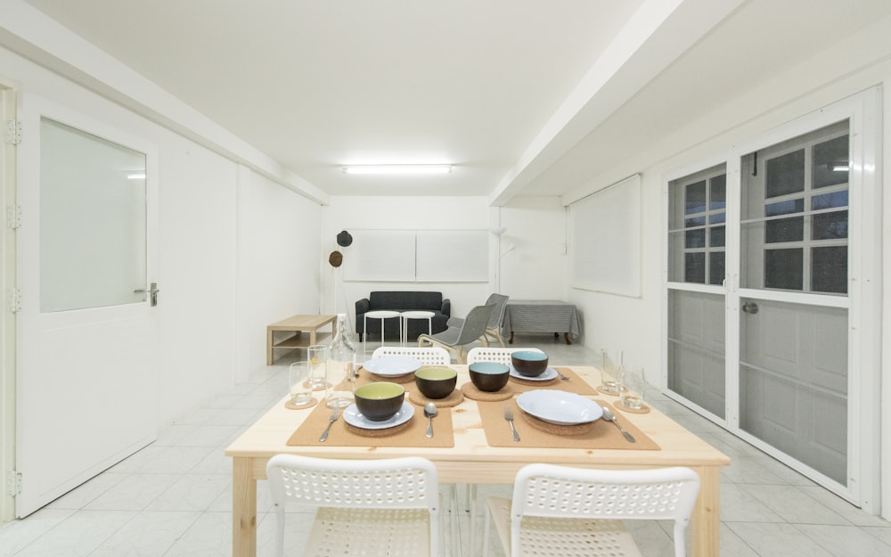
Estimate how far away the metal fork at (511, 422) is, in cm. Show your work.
Opposite edges: (506, 407), (516, 442)
Real size across the view ≈ 11.9 cm
Size in the image = √((516 - 506)² + (442 - 407)²) = 36 px
Focal length ≈ 350 px
Depth = focal length · real size / size in the image = 350 · 11.9 / 36 = 115.7 cm
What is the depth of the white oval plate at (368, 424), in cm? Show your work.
Opposite edges: (342, 418), (414, 412)
Real size across the view ≈ 23.5 cm
Size in the image = √((414 - 342)² + (418 - 412)²) = 72 px
Depth = focal length · real size / size in the image = 350 · 23.5 / 72 = 114.2 cm
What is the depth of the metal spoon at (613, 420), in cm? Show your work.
Opposite edges: (602, 410), (635, 440)
Real size across the view ≈ 14.9 cm
Size in the image = √((635 - 602)² + (440 - 410)²) = 45 px
Depth = focal length · real size / size in the image = 350 · 14.9 / 45 = 115.9 cm
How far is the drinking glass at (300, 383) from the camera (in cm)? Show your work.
Opposite edges: (299, 361), (301, 407)
Real size across the view ≈ 18.1 cm
Size in the image = √((301 - 299)² + (407 - 361)²) = 46 px
Depth = focal length · real size / size in the image = 350 · 18.1 / 46 = 137.7 cm
